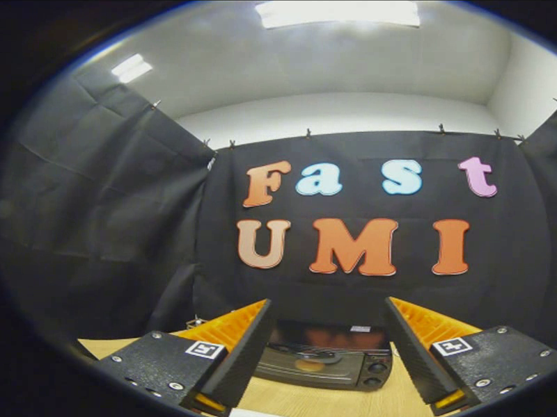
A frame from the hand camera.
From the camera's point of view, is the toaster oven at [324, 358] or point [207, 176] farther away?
Point [207, 176].
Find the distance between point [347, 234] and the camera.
~3.1 feet.
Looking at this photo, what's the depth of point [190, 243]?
~3.9 feet.
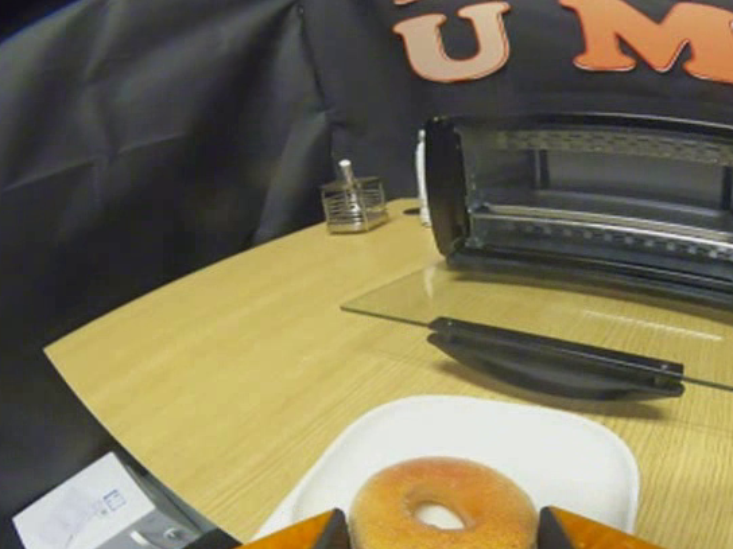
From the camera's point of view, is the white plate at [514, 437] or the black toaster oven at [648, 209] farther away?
The black toaster oven.
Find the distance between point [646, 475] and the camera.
~0.5 feet.
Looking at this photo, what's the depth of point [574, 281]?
~1.2 feet.
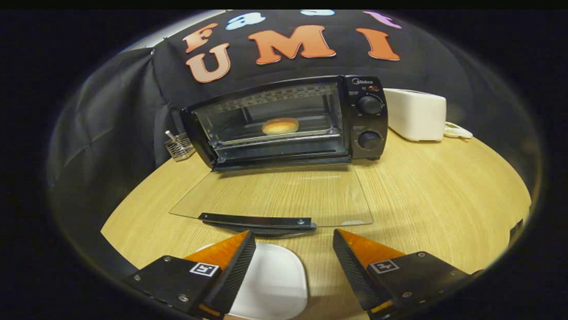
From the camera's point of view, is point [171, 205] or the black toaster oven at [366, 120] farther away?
Point [171, 205].
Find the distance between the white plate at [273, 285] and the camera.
~0.4 feet.
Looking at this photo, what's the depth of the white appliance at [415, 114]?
~0.9 feet.
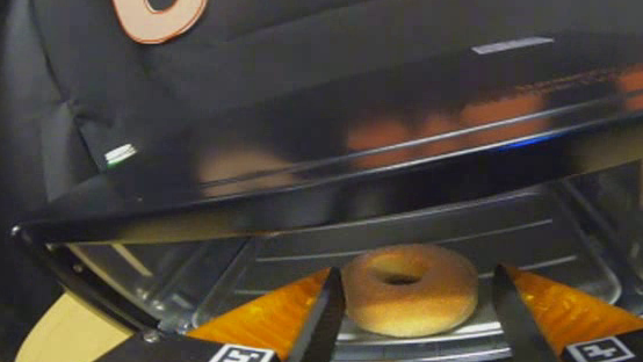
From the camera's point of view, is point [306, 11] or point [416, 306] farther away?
Point [306, 11].
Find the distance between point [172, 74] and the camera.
~2.3 feet.
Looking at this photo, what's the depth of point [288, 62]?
~2.1 feet.
